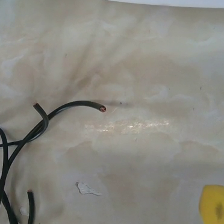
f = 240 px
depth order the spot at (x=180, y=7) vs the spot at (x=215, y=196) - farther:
The spot at (x=180, y=7)
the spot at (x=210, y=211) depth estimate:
3.7in
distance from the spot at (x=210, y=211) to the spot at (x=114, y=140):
2.6in
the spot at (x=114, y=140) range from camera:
5.7in
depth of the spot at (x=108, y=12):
5.7in
